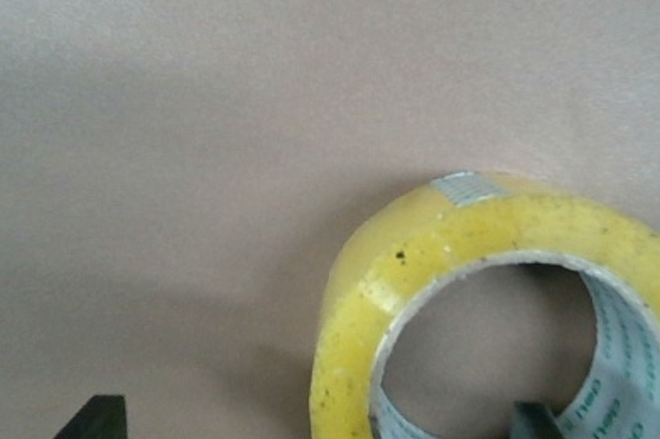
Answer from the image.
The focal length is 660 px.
<question>hand lined up w/ the tape located at <373, 406> to within 0.033 m? Yes or no?</question>
<answer>yes</answer>
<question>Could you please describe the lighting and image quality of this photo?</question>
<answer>Dim, soft lighting; slightly grainy</answer>
<question>what is distance of the tape located at <373, 406> to the camera
I need it in m. Answer in a sentence.</question>
<answer>The tape located at <373, 406> is at a depth of 0.168 m.</answer>
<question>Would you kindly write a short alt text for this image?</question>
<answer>A roll of yellowish packing tape lies on a plain brownish-grey surface, with dark gripper tips at the bottom edge.</answer>
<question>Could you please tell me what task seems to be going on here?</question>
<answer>The gripper appears to be positioned near a roll of tape, possibly to pick it up.</answer>
